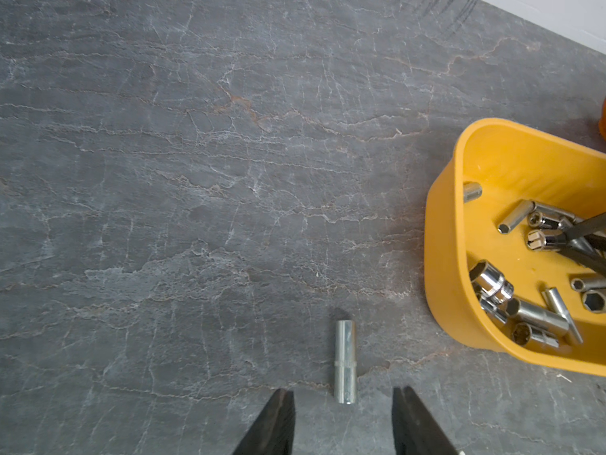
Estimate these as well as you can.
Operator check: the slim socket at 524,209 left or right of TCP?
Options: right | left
right
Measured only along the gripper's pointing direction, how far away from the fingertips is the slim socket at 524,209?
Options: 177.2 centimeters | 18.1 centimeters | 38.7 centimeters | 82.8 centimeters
18.1 centimeters
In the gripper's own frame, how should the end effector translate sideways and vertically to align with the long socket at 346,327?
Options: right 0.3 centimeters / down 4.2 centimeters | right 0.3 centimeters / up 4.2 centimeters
right 0.3 centimeters / down 4.2 centimeters
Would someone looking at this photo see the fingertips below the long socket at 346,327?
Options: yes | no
yes
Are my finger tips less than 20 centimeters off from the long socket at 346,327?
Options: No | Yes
Yes
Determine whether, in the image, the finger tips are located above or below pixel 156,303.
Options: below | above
below
